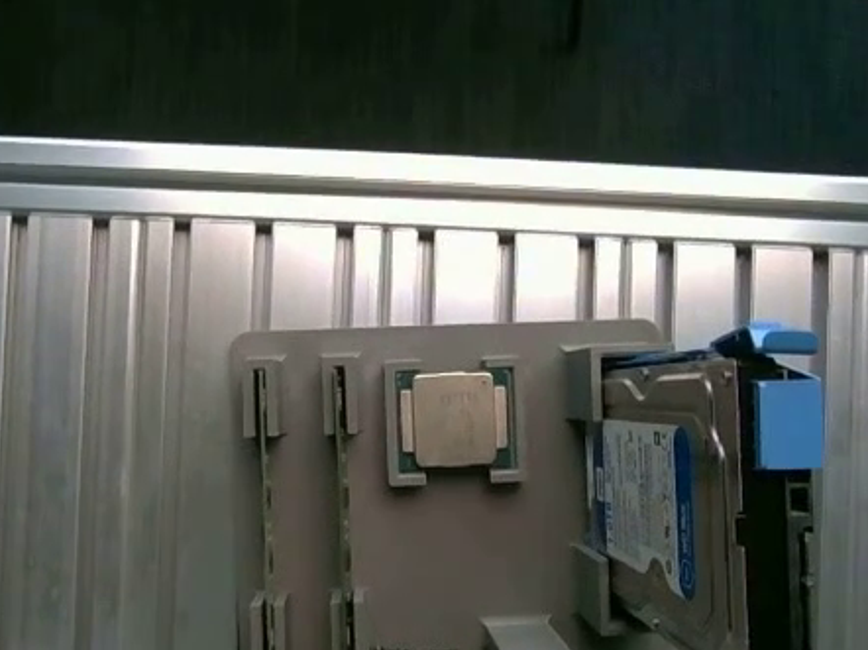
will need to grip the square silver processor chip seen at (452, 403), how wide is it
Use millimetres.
38 millimetres

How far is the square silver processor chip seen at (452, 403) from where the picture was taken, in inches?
14.0 inches

